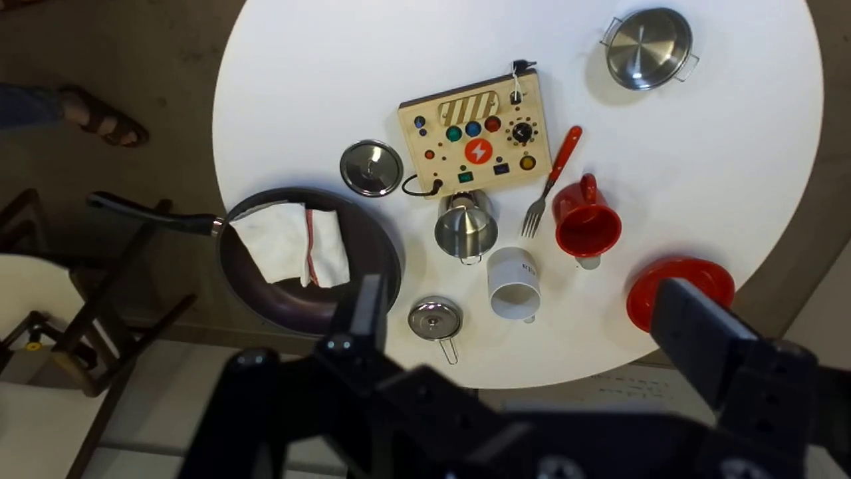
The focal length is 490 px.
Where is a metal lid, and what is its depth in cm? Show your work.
Pixel: (370, 163)
Edges: (340, 168), (402, 168)
Size in pixels = 402 - 340 = 62 px
Real size ≈ 9.9 cm
Depth = focal length * real size / size in pixels = 490 * 9.9 / 62 = 78.2 cm
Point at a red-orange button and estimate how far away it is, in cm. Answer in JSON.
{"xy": [477, 150], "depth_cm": 69.3}
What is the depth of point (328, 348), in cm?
11.4
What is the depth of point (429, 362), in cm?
100.0
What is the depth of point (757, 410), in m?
0.09
